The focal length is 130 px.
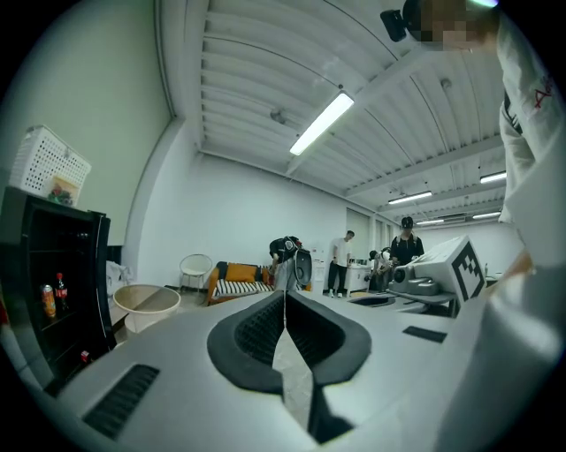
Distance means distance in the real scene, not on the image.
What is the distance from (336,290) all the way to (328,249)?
3.576ft

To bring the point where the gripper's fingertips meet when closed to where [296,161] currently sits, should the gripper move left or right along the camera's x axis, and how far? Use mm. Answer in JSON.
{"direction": "right", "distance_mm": 241}

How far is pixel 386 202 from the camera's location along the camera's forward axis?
3.860 m

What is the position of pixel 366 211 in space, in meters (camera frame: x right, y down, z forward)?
(2.959, -0.496, 4.337)

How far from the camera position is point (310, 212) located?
3246 mm

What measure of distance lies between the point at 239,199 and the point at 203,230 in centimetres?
91.5

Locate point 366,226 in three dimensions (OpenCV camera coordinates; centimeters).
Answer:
(292.5, 4.4, 429.9)

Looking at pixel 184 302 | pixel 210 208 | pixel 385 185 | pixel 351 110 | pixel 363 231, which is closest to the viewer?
pixel 351 110

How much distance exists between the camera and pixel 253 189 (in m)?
2.752

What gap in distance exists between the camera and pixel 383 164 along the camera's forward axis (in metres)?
2.212

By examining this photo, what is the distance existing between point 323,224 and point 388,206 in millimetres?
2877

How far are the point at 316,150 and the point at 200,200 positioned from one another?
239.6cm

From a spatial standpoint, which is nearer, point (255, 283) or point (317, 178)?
point (255, 283)

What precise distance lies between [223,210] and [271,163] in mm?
1457

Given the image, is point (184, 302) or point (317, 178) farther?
point (317, 178)

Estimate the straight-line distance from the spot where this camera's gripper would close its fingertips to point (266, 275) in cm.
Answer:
248.7

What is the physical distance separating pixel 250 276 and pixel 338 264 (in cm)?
219.1

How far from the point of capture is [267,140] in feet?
7.222

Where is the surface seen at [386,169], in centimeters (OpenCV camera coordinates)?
(219.5, -119.6, 234.6)

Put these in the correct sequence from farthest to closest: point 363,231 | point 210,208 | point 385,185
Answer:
1. point 363,231
2. point 385,185
3. point 210,208

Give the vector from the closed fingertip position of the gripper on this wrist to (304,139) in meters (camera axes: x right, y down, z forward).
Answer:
(0.275, -1.230, 1.531)

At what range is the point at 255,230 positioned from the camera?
2658mm

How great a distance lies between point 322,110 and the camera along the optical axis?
117.2 centimetres

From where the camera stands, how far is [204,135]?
2.071 meters

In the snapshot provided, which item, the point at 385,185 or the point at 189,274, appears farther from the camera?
the point at 385,185

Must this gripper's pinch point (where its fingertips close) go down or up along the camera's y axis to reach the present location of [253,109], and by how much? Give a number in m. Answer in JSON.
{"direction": "up", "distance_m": 1.740}

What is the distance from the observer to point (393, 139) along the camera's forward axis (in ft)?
5.122
